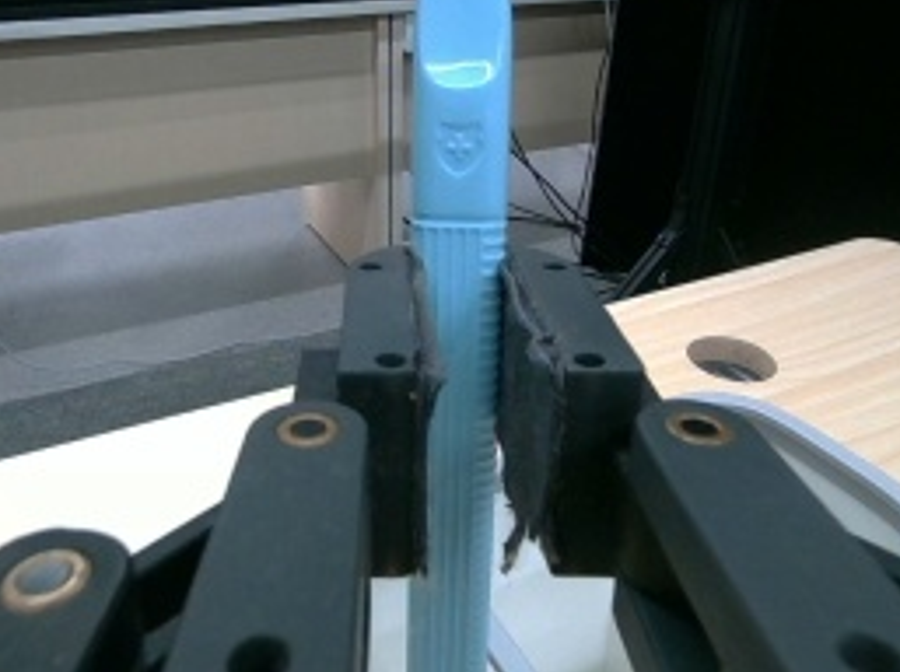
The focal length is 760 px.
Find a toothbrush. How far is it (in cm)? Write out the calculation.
Location: (460, 187)
Opposite edges: (414, 254), (502, 256)
Apparent size = sqrt((502 - 414)^2 + (256 - 254)^2) = 88 px
Real size ≈ 1.1 cm
Distance from the camera = focal length * real size / apparent size = 760 * 1.1 / 88 = 9.5 cm
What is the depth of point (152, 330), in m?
1.753
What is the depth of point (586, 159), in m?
2.009
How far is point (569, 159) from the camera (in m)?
2.013
